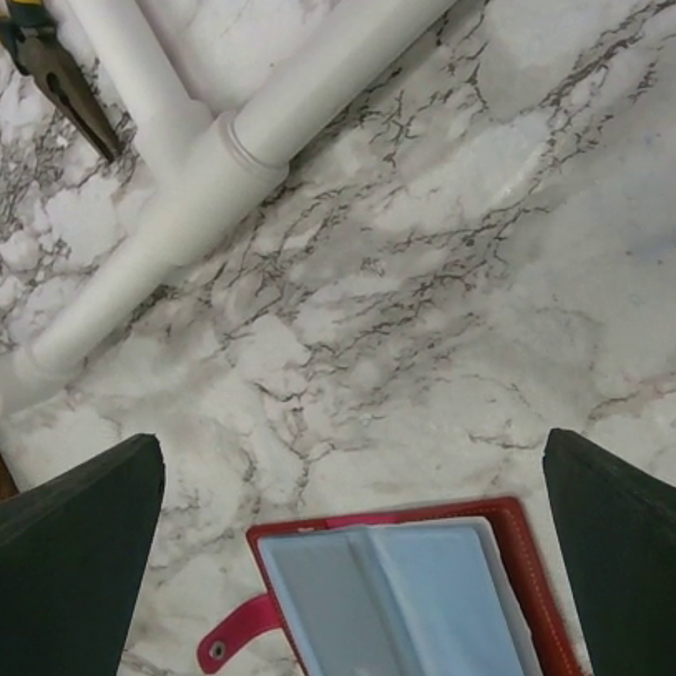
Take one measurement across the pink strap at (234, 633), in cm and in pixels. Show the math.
True size ≈ 4.6 cm
Edge pixels: (198, 659), (273, 606)
Size in pixels = √((273 − 198)² + (659 − 606)²) = 92 px
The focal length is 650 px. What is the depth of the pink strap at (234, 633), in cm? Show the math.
Depth = focal length × true size ÷ size in pixels = 650 × 4.6 ÷ 92 = 32.5 cm
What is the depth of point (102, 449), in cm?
40.1
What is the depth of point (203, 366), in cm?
33.2
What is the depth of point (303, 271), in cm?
28.2
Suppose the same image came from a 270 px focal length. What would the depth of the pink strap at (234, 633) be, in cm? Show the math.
Depth = focal length × true size ÷ size in pixels = 270 × 4.6 ÷ 92 = 13.5 cm
